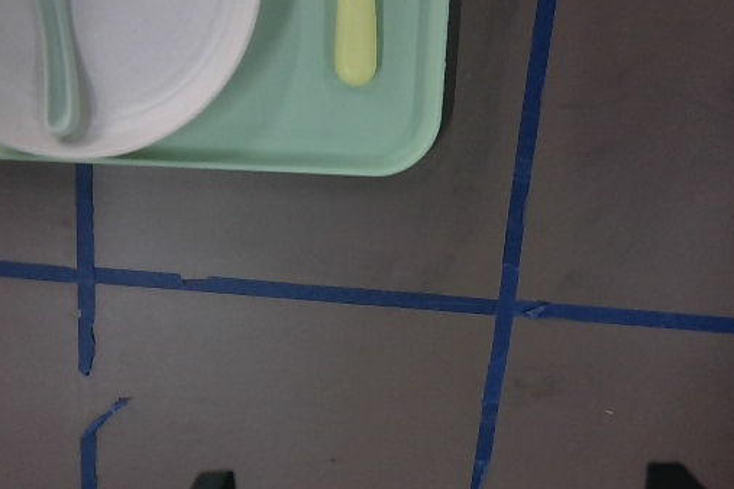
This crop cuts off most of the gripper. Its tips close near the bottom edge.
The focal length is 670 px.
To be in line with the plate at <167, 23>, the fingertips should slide 12.9 centimetres left.
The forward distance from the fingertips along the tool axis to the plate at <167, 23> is 20.9 centimetres.
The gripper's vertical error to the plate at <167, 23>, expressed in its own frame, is 15.1 centimetres up.
